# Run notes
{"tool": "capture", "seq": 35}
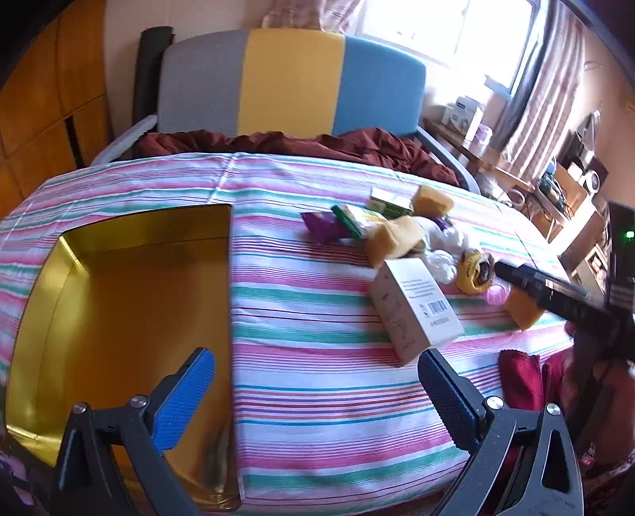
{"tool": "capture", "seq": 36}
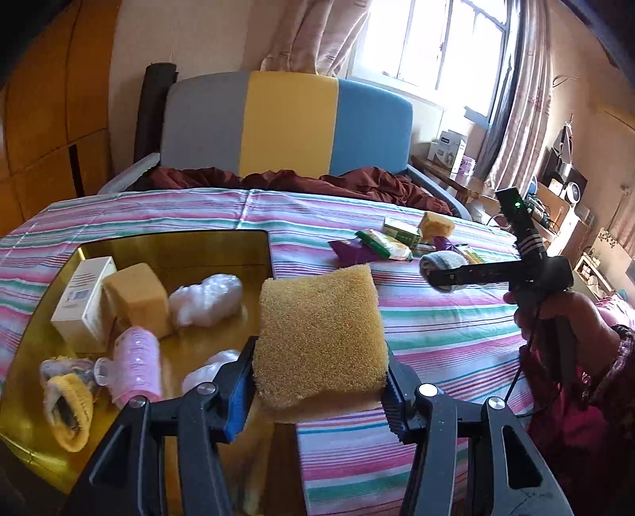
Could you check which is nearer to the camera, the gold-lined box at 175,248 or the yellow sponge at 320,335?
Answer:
The yellow sponge.
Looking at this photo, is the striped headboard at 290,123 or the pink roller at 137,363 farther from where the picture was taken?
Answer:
The striped headboard.
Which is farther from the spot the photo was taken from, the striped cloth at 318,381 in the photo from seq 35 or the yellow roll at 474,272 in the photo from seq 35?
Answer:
The yellow roll.
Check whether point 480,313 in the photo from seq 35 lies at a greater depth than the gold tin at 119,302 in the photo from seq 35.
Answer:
Yes.
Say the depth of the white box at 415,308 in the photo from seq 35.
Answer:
20.3 cm.
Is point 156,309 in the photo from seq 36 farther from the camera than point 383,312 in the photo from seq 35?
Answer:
No.
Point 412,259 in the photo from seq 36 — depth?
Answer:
38.5 cm.
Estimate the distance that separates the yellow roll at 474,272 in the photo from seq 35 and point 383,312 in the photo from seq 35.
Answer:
14.1 cm.
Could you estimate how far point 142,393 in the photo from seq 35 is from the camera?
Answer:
16.0 cm.
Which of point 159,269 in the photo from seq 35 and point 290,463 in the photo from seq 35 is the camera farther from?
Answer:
Point 159,269 in the photo from seq 35.
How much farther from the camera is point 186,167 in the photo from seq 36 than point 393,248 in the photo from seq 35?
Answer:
61.7 cm.
